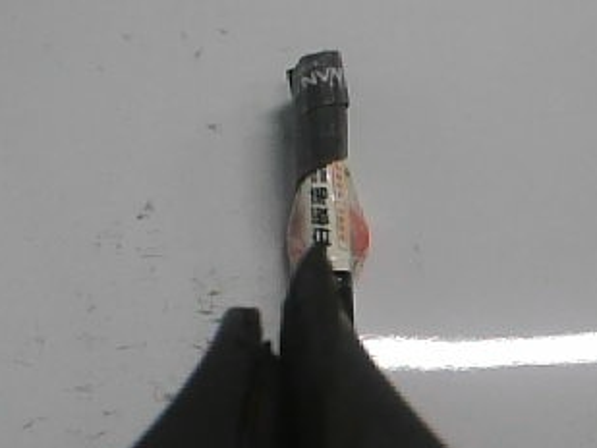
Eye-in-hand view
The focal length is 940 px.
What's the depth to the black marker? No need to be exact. 13 in
